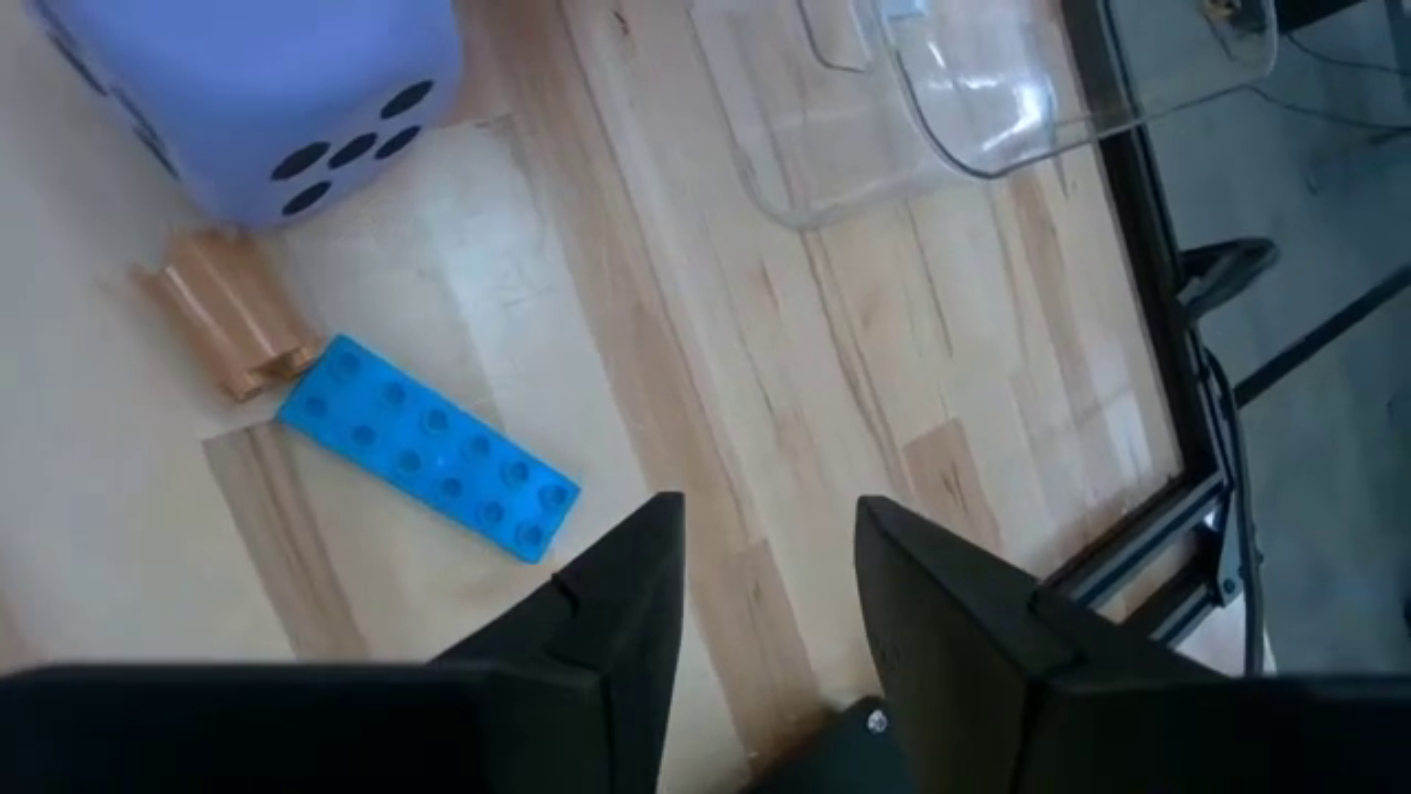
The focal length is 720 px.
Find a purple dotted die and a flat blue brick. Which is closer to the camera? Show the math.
Purple dotted die: at (267, 78), depth ≈ 16.0 cm
Flat blue brick: at (431, 448), depth ≈ 23.8 cm
Depths: 16.0 < 23.8
Answer: purple dotted die
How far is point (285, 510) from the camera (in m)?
0.226
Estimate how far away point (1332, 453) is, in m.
2.390
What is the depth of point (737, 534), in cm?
30.5
